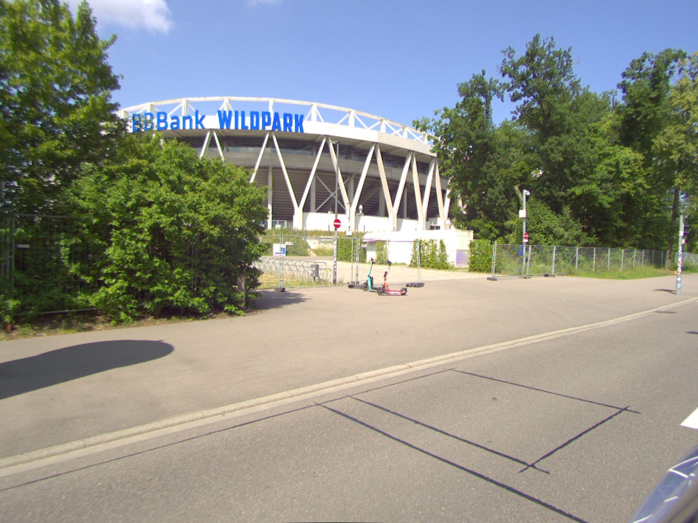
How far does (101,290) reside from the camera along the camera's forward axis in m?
8.29

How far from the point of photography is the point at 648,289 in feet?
69.3

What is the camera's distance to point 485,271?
3101cm

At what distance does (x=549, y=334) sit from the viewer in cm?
892

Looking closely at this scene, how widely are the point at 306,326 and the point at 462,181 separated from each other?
141ft

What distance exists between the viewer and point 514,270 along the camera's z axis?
101 feet

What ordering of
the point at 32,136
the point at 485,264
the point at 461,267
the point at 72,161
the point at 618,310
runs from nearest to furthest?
1. the point at 32,136
2. the point at 72,161
3. the point at 618,310
4. the point at 485,264
5. the point at 461,267

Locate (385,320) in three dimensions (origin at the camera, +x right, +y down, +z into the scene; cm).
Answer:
(80, 128, 975)

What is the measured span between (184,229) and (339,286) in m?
9.87

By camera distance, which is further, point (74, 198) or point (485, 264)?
point (485, 264)

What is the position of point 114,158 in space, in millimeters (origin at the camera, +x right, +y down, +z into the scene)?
(-4997, -2098, 9028)

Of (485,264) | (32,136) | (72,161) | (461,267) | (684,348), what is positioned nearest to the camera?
(684,348)

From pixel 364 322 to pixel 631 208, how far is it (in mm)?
43855

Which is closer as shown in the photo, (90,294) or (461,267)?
(90,294)

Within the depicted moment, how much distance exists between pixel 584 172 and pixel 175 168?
35.8 meters

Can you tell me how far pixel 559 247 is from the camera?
3311cm

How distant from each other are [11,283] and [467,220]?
149 feet

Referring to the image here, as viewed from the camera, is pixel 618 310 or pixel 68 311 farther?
pixel 618 310

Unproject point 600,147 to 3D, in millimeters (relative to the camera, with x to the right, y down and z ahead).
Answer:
(20823, -9075, 36478)

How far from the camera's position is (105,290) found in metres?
8.24

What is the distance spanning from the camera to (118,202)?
944 centimetres

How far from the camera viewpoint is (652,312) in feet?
43.5

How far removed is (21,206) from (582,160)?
120ft
